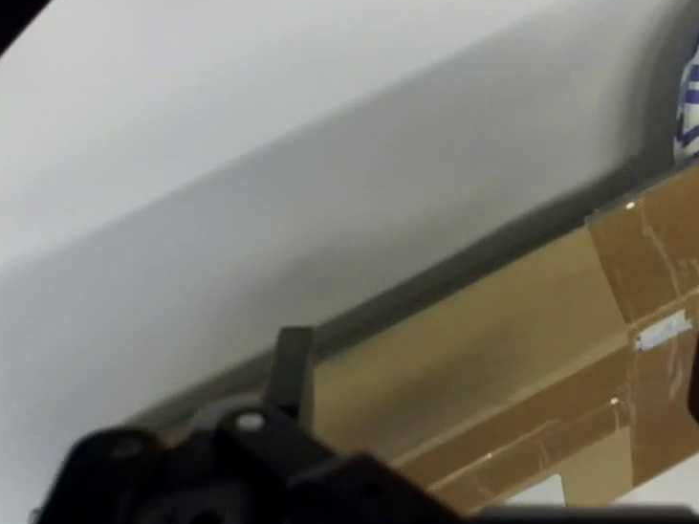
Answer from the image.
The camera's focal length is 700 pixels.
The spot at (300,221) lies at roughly 272 millimetres from the camera.
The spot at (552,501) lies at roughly 308 millimetres from the camera.
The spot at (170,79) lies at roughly 234 millimetres from the camera.
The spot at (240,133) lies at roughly 250 millimetres from the camera.
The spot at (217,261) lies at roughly 269 millimetres from the camera.
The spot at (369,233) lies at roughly 284 millimetres from the camera.
